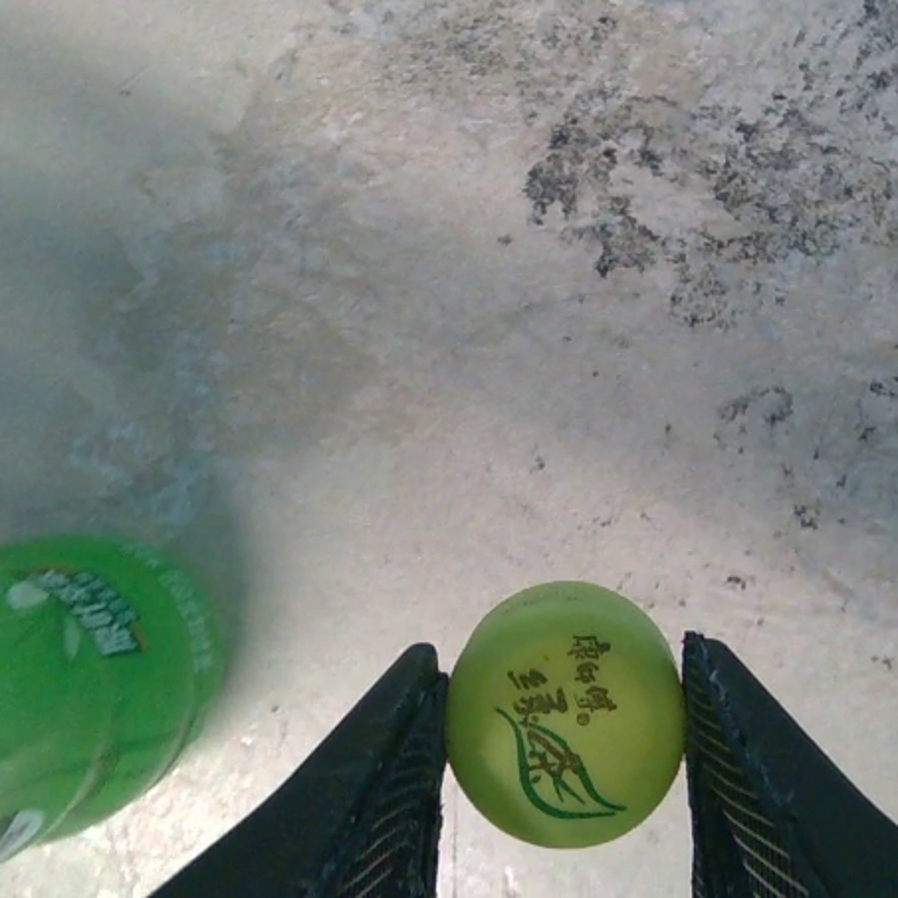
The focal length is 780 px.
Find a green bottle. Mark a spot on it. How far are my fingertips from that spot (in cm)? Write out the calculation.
Where the fingertips would meet: at (565, 682), depth ≈ 9.6 cm
Green bottle: at (70, 651), depth ≈ 15.0 cm
Ahead = object depth - fingertip depth = 15.0 - 9.6 = 5.4 cm
Right of the fingertips ≈ -9.6 cm
Down from the fingertips ≈ 1.3 cm
Total distance = √(ahead² + right² + down²) = √(5.4² + (-9.6)² + 1.3²) = 11.1 cm
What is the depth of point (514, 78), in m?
0.23
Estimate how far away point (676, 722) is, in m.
0.10
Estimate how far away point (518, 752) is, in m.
0.09
